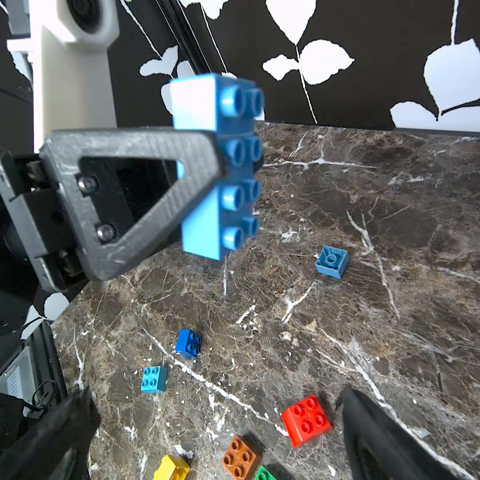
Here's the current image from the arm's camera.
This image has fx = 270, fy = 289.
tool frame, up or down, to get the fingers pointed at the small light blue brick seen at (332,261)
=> down
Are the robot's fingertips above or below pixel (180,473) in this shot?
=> above
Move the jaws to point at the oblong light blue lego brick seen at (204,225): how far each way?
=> left by 0.2 inches, up by 1.8 inches
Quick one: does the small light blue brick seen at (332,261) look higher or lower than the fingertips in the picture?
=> higher
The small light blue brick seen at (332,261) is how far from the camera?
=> about 14.7 inches
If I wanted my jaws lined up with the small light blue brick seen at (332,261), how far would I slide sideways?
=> right by 6.3 inches
